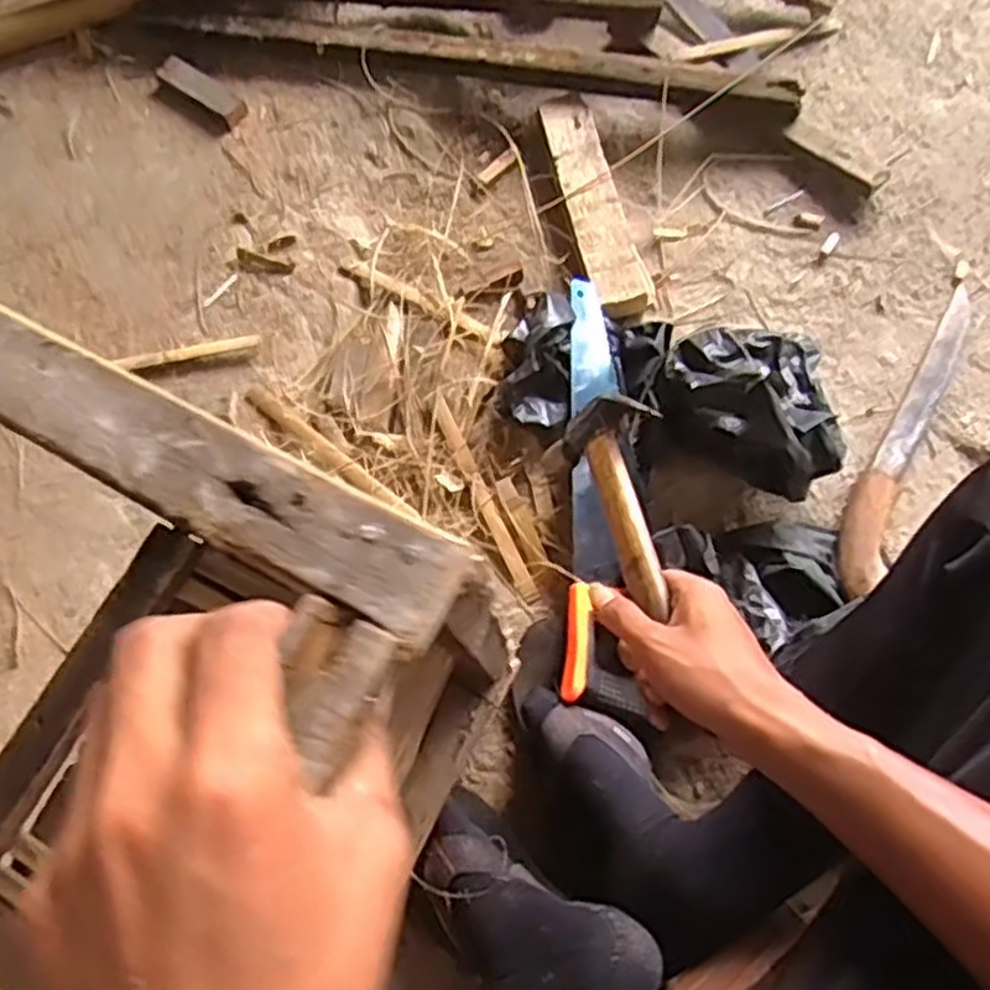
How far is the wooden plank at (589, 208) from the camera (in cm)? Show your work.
Edges: (554, 100), (633, 316)
Actual span ≈ 24.3 cm
Span in the image = √((633 − 554)² + (316 − 100)²) = 230 px
Focal length ≈ 840 px
Distance = focal length × actual span / span in the image = 840 × 24.3 / 230 = 88.7 cm
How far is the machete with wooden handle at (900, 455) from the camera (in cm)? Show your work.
Edges: (957, 284), (846, 597)
Actual span ≈ 32.0 cm
Span in the image = √((957 − 846)² + (597 − 284)²) = 332 px
Distance = focal length × actual span / span in the image = 840 × 32.0 / 332 = 81.0 cm
